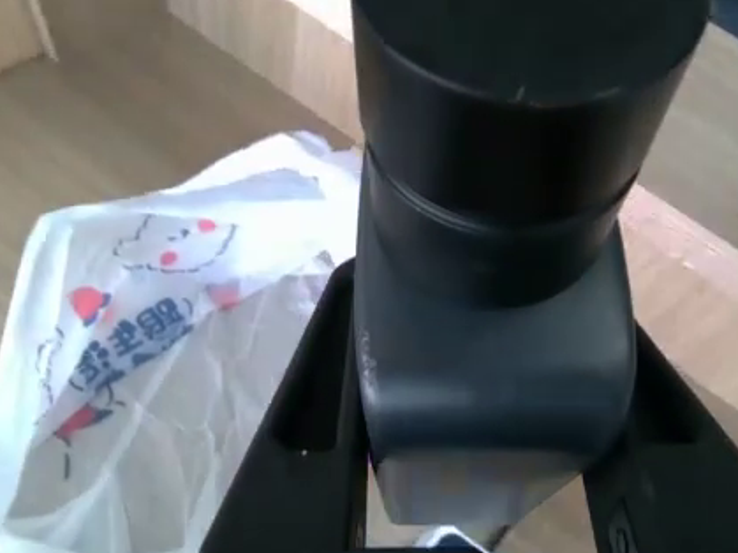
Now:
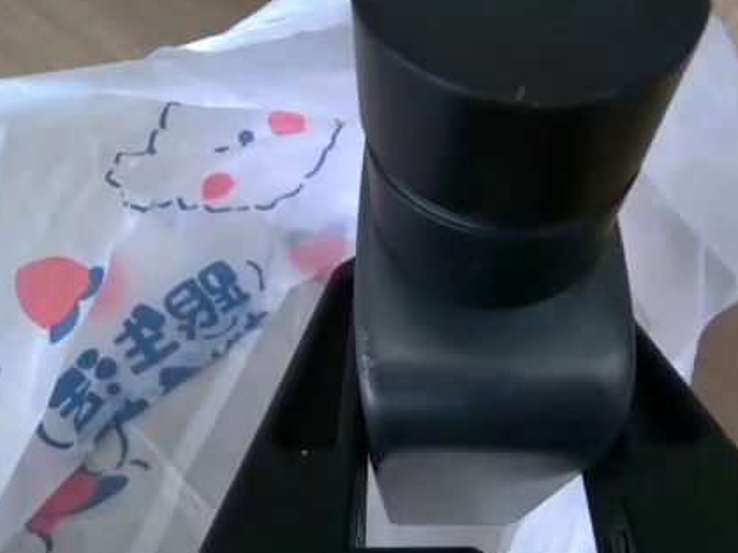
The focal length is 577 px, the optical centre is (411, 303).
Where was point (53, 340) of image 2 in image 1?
[85, 326]
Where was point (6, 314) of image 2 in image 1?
[69, 309]
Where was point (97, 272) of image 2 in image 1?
[107, 296]
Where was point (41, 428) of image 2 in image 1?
[70, 379]
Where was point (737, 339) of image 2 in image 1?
hidden
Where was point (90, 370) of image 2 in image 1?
[95, 352]
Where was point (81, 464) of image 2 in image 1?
[87, 402]
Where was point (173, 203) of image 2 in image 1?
[144, 266]
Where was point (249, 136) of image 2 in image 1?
[186, 232]
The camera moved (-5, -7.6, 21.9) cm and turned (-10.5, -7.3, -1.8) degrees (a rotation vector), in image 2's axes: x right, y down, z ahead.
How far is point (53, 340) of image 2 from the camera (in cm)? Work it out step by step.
Same point in image 1: (85, 326)
Lens distortion: small
Corrected for the turn = (85, 326) rotated by (10.5, 7.3, 1.8) degrees = (174, 213)
Shift in y = 213 - 340 = -127 px
Pixels from centre = 213 - 303 = -90 px
Depth = (focal length * move down - pixels from centre * move ahead) / shift = (577 * (-7.6) - (-90) * 21.9) / (-127) = (-4385.2 - (-1971)) / (-127) = -2414.2 / (-127) = 19.0 cm
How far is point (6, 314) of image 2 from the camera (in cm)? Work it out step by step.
Same point in image 1: (69, 309)
Lens distortion: small
Corrected for the turn = (69, 309) rotated by (10.5, 7.3, 1.8) degrees = (159, 196)
Shift in x = 159 - 6 = 153 px
Pixels from centre = 159 - 411 = -252 px
Depth = (focal length * move right - pixels from centre * move ahead) / shift = (577 * (-5) - (-252) * 21.9) / 153 = (-2885 - (-5518.8)) / 153 = 2633.8 / 153 = 17.2 cm
